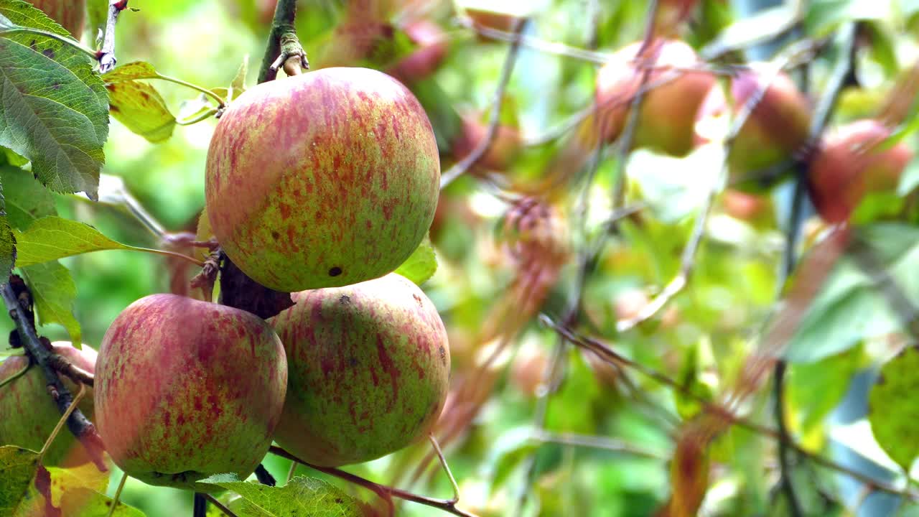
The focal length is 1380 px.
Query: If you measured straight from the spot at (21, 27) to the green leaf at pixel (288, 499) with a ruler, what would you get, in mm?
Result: 173 mm.
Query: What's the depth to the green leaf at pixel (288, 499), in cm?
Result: 44.6 cm.
